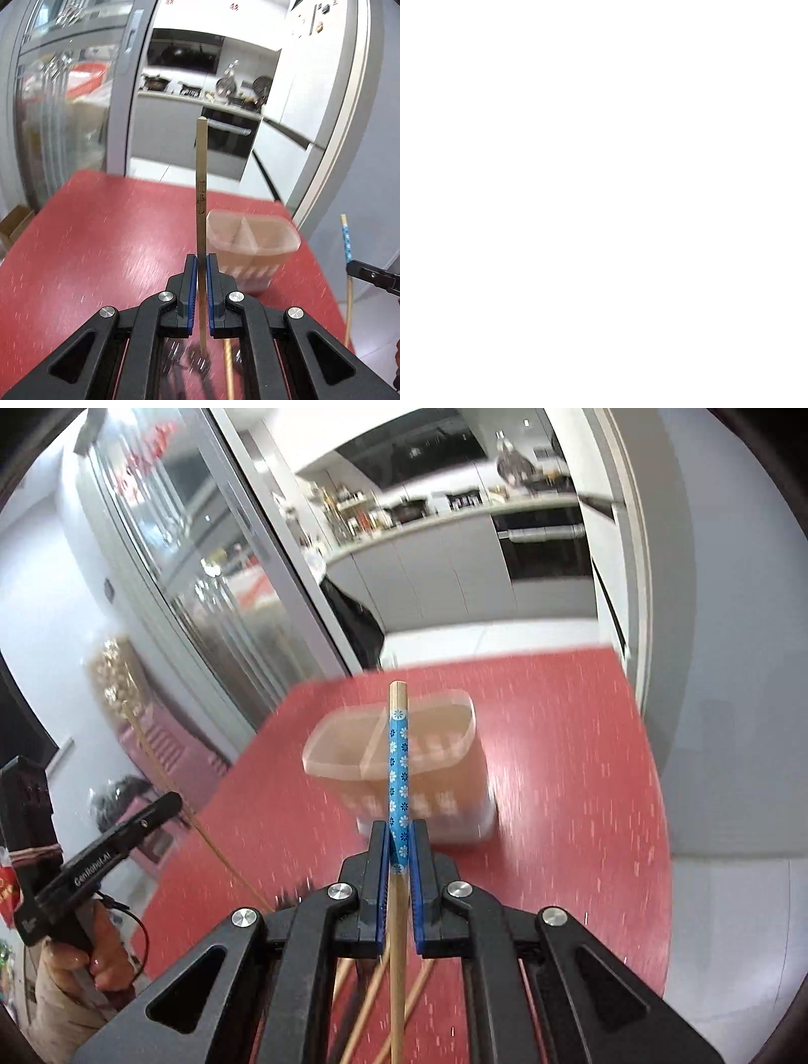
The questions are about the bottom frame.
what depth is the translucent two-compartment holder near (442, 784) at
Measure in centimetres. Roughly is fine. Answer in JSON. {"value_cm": 25}
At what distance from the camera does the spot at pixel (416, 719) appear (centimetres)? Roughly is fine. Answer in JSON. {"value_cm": 28}
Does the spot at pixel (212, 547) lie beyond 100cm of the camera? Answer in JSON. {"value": false}
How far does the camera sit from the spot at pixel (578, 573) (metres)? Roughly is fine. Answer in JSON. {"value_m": 1.34}
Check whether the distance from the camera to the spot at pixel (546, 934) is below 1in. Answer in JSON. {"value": false}
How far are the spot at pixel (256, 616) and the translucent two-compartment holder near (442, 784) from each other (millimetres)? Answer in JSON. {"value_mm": 854}
